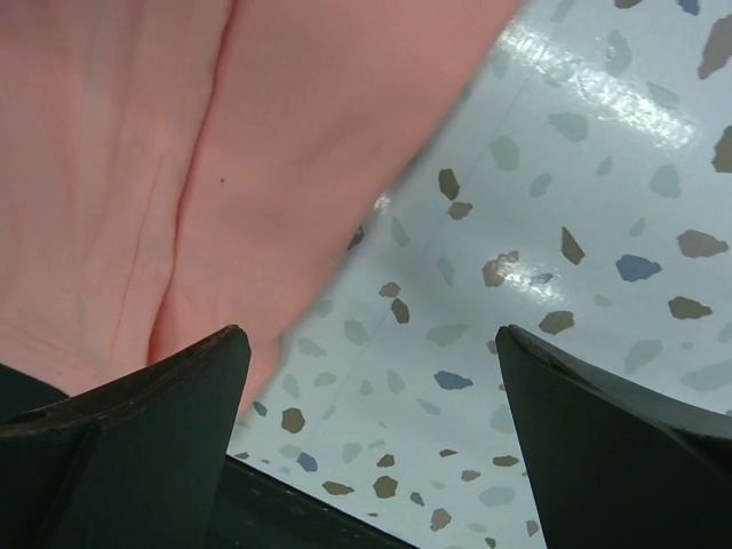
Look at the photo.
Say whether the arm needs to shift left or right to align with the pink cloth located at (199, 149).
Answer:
Left.
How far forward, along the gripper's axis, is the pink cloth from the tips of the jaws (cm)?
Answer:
9cm.
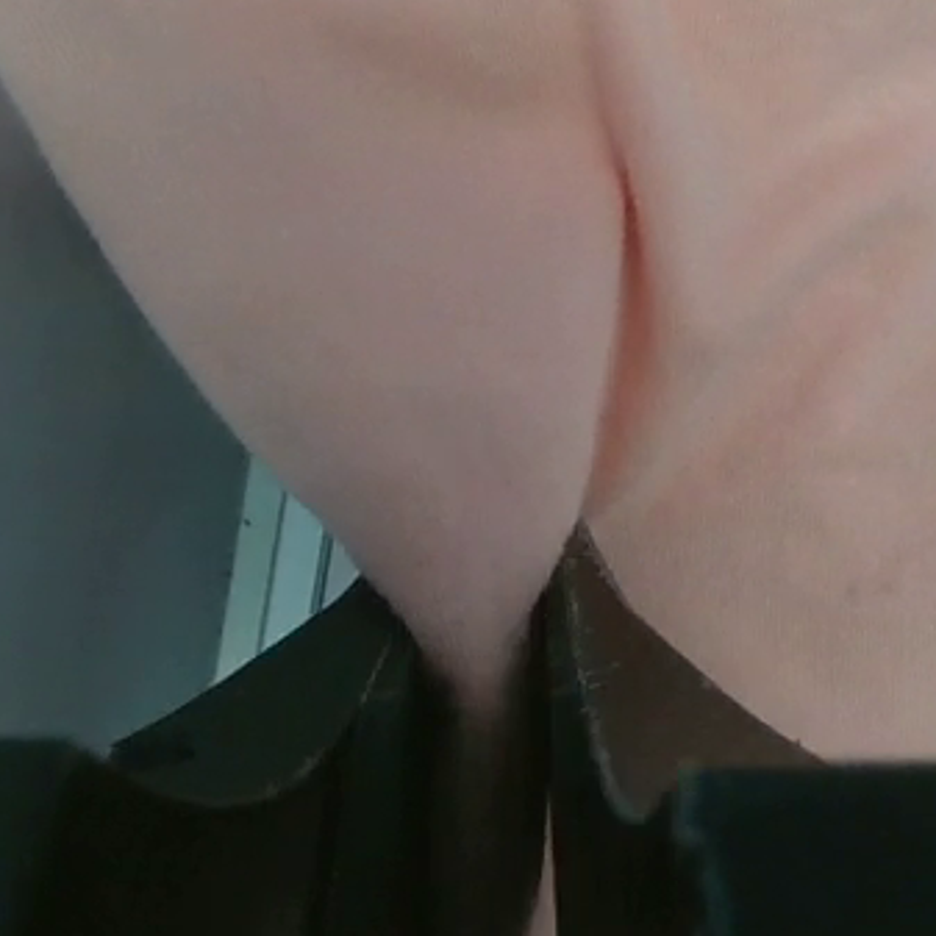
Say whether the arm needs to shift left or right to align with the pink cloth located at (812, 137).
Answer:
Right.
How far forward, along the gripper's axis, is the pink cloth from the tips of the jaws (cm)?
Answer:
4cm.
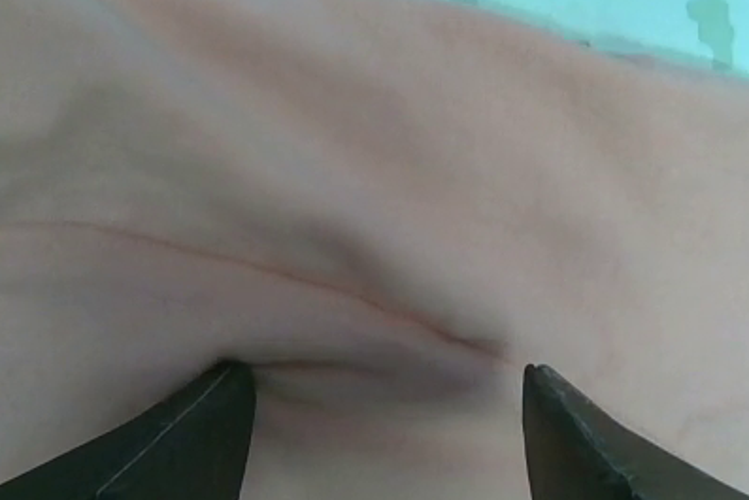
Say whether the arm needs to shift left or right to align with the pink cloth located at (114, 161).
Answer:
Left.
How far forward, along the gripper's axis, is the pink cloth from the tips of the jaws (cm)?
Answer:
2cm.
